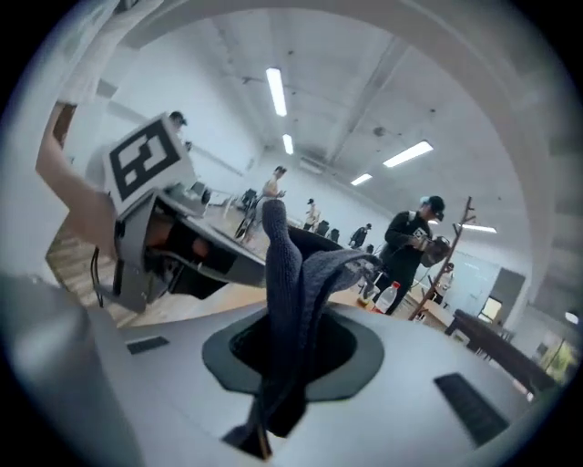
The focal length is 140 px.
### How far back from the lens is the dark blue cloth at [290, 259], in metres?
About 0.081 m.

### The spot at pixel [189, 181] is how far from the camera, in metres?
About 0.115 m.

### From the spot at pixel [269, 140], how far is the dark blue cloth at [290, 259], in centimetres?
About 636.8 cm.

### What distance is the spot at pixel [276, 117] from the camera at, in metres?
About 3.448 m.

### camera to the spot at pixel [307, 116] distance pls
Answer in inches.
About 118.9 in.

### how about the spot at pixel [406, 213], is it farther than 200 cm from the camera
No.

